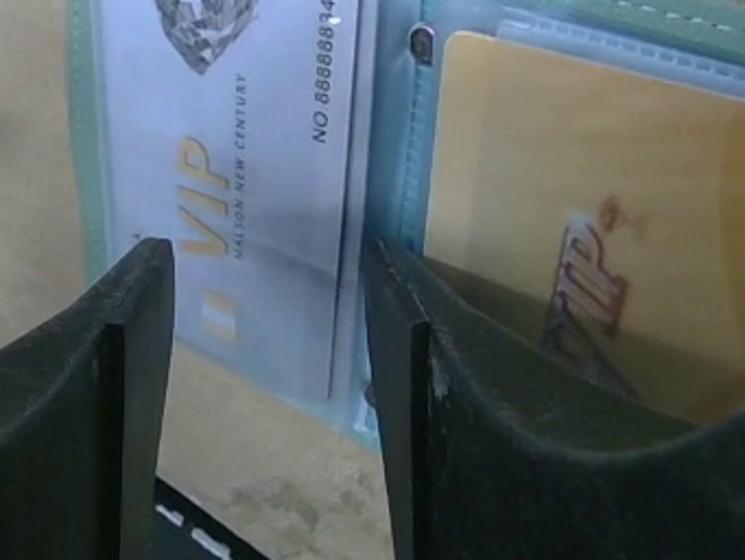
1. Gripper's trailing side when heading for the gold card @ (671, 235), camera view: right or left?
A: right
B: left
B: left
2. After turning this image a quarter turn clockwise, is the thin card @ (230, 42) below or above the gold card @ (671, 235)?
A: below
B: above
B: above
